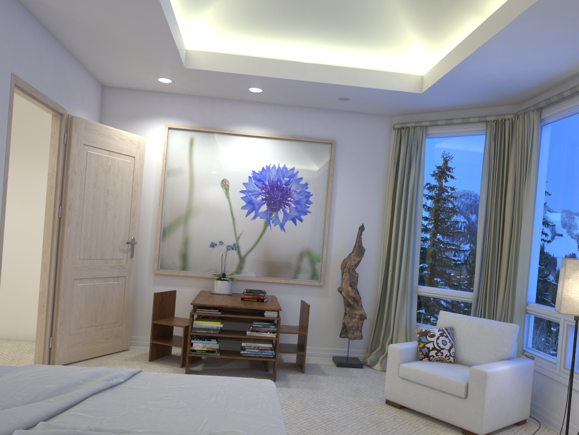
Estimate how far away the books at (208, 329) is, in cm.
415.8
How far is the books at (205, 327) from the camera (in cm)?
416.5
